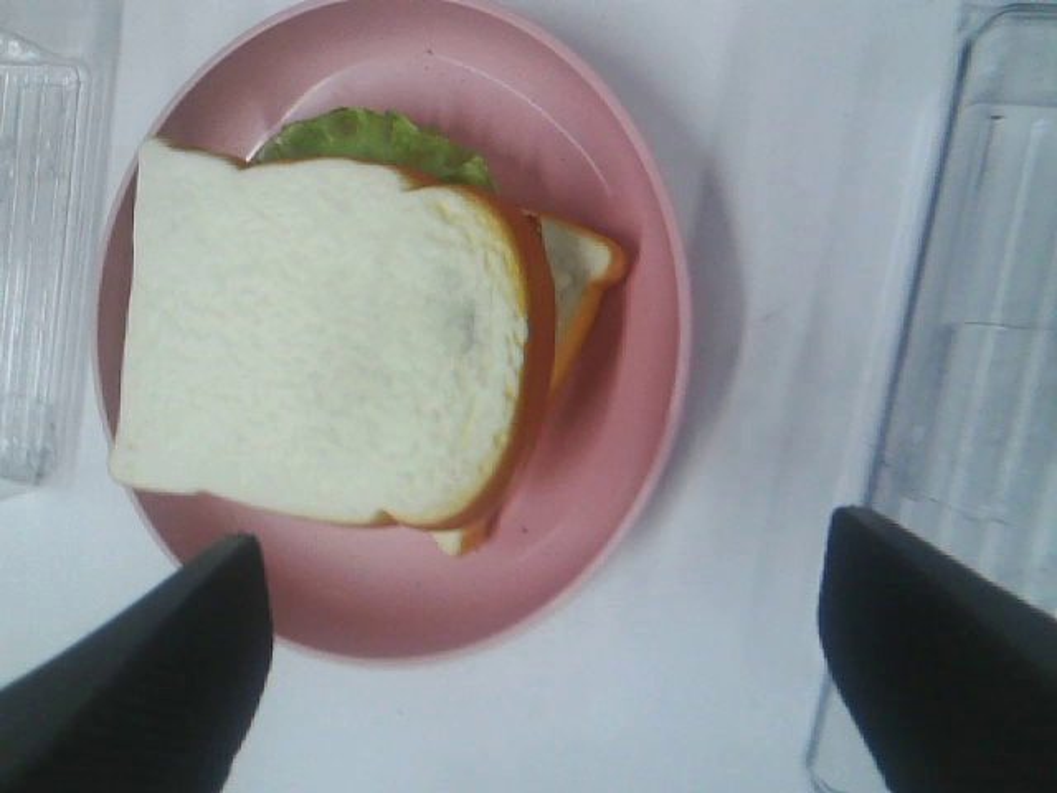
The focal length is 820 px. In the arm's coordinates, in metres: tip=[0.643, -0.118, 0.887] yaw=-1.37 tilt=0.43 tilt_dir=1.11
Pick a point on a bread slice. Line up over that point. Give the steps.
Bread slice: pixel (339, 337)
Where the gripper would land: (655, 444)
Gap right in the image ~ -0.085 m
Gap up in the image ~ 0.028 m
Image right, in the arm's axes = (cos(yaw), sin(yaw)) = (cos(-1.37), sin(-1.37)) = (0.199, -0.980)
Image up, in the arm's axes = (-sin(yaw), cos(yaw)) = (0.980, 0.199)
Move = gap right * image right + gap up * image up = -0.085 * (0.199, -0.980) + 0.028 * (0.980, 0.199) = (0.011, 0.089) m
New position = tip + move = (0.643, -0.118) + (0.011, 0.089) = (0.654, -0.029) m
Length of the move = sqrt(0.011**2 + 0.089**2) = 0.090 m
Lined up to begin with (within 0.02 m)? 0.090 >= 0.02, so no
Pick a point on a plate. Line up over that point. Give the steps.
Plate: pixel (471, 70)
Where the gripper would land: (655, 444)
Gap right in the image ~ -0.067 m
Gap up in the image ~ 0.109 m
Image right, in the arm's axes = (cos(yaw), sin(yaw)) = (cos(-1.37), sin(-1.37)) = (0.199, -0.980)
Image up, in the arm's axes = (-sin(yaw), cos(yaw)) = (0.980, 0.199)
Move = gap right * image right + gap up * image up = -0.067 * (0.199, -0.980) + 0.109 * (0.980, 0.199) = (0.093, 0.087) m
New position = tip + move = (0.643, -0.118) + (0.093, 0.087) = (0.736, -0.031) m
Length of the move = sqrt(0.093**2 + 0.087**2) = 0.127 m
Lined up to begin with (within 0.02 m)? 0.127 >= 0.02, so no
